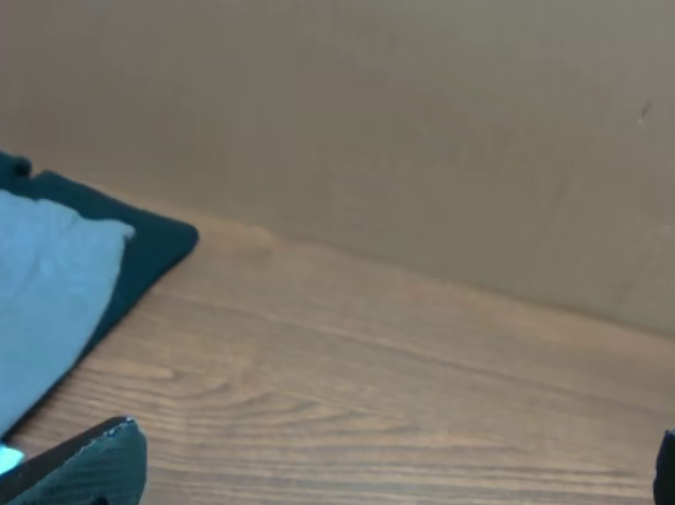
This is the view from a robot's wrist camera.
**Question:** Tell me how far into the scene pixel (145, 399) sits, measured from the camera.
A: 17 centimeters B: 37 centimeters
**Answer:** B

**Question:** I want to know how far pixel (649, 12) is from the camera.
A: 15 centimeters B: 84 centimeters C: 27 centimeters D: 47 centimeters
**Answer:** D

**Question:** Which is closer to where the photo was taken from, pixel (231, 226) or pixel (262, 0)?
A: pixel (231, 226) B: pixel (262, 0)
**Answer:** B

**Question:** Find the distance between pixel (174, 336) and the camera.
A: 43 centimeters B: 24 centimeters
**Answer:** A

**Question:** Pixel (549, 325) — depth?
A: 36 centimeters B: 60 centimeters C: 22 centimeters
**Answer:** B

